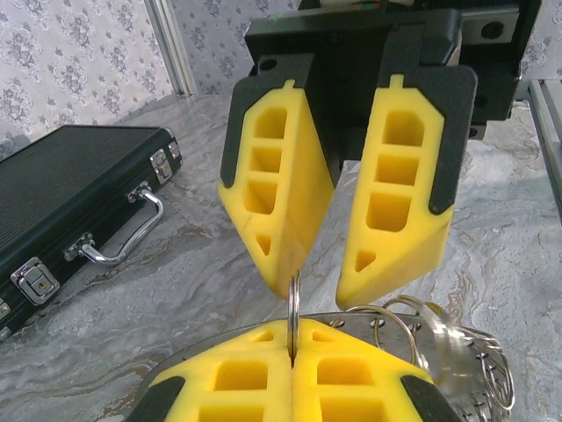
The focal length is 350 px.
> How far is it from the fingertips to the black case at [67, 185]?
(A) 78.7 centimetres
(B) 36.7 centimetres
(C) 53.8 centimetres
(B) 36.7 centimetres
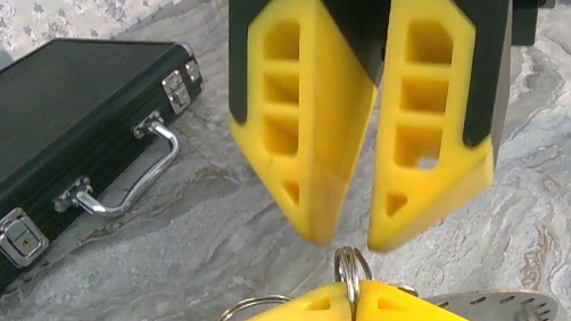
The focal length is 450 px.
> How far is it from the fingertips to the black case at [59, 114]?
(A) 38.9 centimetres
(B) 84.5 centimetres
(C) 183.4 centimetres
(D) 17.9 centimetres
(A) 38.9 centimetres
